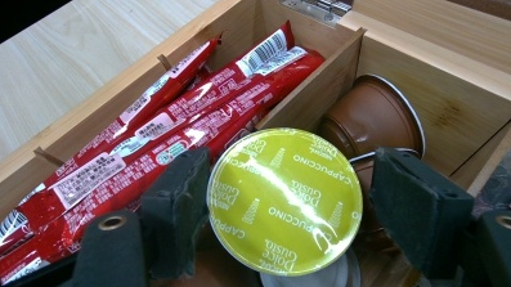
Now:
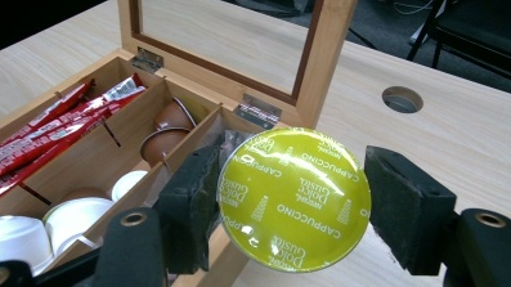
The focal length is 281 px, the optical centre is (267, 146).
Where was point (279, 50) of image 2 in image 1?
out of view
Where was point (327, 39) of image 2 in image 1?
out of view
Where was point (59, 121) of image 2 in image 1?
[170, 117]
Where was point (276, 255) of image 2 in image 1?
moved
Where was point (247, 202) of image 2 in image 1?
moved
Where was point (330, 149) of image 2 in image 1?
moved
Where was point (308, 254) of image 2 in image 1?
moved
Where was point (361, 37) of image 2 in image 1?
out of view
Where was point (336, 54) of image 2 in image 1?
out of view
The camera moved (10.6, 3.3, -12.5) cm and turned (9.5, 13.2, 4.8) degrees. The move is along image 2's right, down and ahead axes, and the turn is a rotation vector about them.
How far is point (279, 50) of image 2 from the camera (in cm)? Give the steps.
In image 1: out of view, so can't triangulate
Estimated depth ≈ 22.1 cm
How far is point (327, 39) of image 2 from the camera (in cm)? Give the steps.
In image 1: out of view, so can't triangulate
Estimated depth ≈ 18.7 cm
